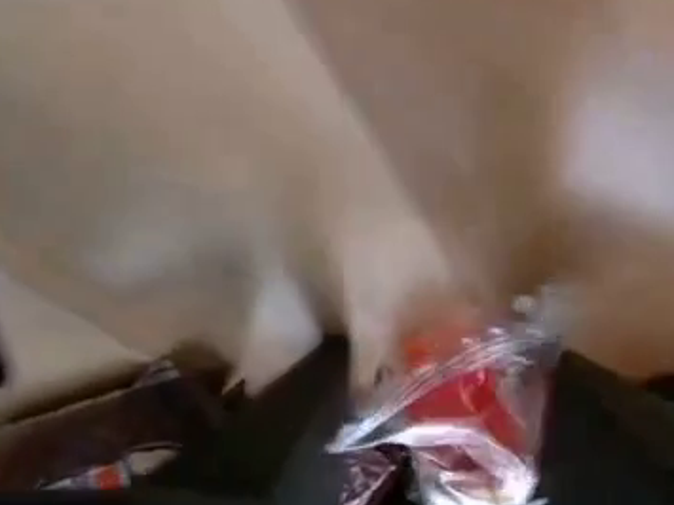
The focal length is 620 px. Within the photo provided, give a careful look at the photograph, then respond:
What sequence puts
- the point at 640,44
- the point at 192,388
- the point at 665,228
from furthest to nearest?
the point at 192,388 > the point at 665,228 > the point at 640,44

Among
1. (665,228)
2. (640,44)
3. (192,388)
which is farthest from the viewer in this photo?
(192,388)

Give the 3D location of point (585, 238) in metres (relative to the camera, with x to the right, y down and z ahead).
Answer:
(0.032, -0.002, 0.077)

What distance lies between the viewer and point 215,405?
0.342 feet

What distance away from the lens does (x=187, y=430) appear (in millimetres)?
102

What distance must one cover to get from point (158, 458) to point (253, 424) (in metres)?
0.036

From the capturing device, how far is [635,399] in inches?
2.97

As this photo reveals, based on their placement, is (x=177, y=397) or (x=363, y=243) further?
(x=177, y=397)

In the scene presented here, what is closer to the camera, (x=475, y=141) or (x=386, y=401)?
(x=475, y=141)

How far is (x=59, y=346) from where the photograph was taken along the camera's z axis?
3.49 inches

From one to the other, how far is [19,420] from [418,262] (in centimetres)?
7.3

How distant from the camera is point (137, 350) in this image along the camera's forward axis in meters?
0.090

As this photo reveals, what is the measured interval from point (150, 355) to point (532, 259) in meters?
0.056

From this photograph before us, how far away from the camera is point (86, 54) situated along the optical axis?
51 mm

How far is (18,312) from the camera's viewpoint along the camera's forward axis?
8.1cm

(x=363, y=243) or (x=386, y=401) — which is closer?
(x=363, y=243)

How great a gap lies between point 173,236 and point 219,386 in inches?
1.58

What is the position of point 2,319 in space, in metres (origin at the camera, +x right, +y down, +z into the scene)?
(-0.042, 0.009, 0.082)

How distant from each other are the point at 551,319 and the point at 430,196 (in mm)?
36

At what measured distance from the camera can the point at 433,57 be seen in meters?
0.053

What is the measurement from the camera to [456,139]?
0.059m

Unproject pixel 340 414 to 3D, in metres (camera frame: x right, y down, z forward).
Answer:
(0.001, 0.023, 0.089)
